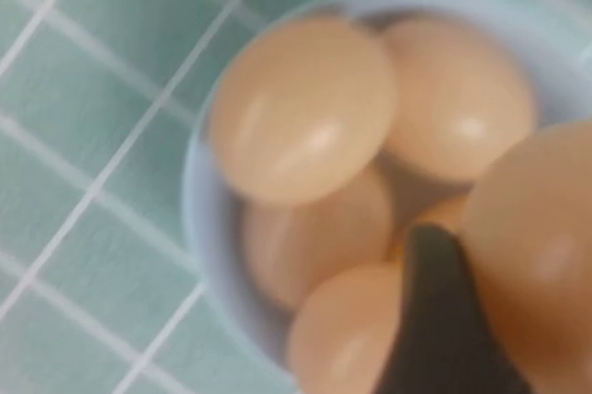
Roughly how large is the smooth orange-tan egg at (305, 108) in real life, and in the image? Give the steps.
Physical size ≈ 4.9 cm
Endpoints: (213, 150), (392, 70)
Apparent size = sqrt((392 - 213)^2 + (150 - 70)^2) = 196 px
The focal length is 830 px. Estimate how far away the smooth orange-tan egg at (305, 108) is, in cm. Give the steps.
Distance = focal length * physical size / apparent size = 830 * 4.9 / 196 = 20.8 cm
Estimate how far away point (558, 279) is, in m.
0.100
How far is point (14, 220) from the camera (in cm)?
28.4
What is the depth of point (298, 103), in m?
0.198
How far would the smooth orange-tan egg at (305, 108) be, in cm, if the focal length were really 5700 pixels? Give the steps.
Distance = focal length * physical size / apparent size = 5700 * 4.9 / 196 = 142.5 cm
